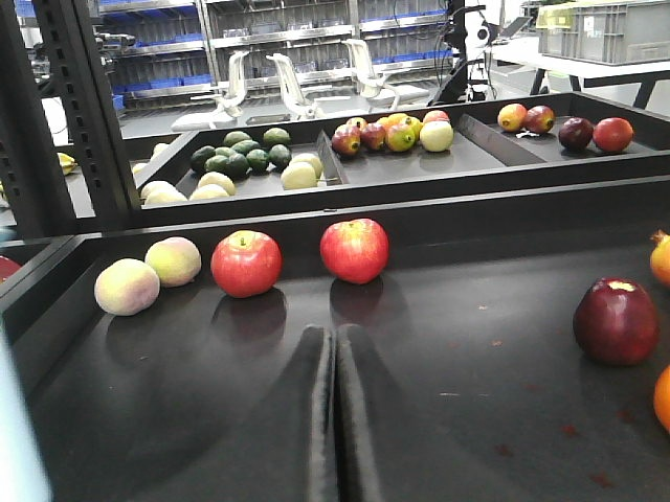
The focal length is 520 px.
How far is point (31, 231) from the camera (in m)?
0.871
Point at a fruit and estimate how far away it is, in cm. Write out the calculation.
Pixel: (615, 321)
Opposite edges: (616, 278), (616, 364)
Span in pixels = 364 - 278 = 86 px
Physical span: about 8.3 cm
Distance from the camera = focal length * physical span / span in pixels = 520 * 8.3 / 86 = 50.2 cm
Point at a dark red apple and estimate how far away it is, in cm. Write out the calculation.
Pixel: (576, 133)
Opposite edges: (565, 122), (588, 145)
Span in pixels = sqrt((588 - 565)^2 + (145 - 122)^2) = 33 px
Physical span: about 7.5 cm
Distance from the camera = focal length * physical span / span in pixels = 520 * 7.5 / 33 = 118.2 cm
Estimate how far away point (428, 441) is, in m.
0.073
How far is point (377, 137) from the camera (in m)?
1.402
